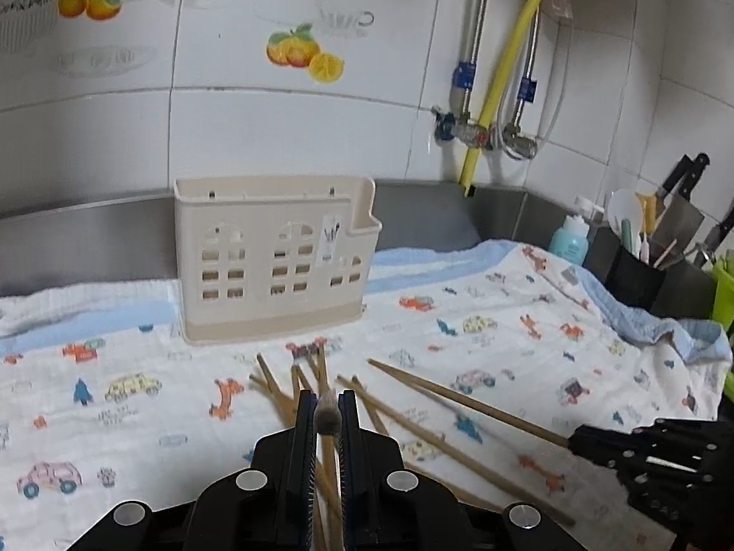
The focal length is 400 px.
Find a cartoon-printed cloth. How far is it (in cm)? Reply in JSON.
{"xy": [2, 432], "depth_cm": 22.0}
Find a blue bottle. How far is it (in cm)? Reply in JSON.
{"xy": [568, 239], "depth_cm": 56.7}
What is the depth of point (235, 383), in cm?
32.3
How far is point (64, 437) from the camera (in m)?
0.24
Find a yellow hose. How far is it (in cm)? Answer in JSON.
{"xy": [508, 64], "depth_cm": 46.6}
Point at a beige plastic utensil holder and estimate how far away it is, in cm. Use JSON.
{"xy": [274, 265], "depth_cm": 34.2}
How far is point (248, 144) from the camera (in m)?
0.41
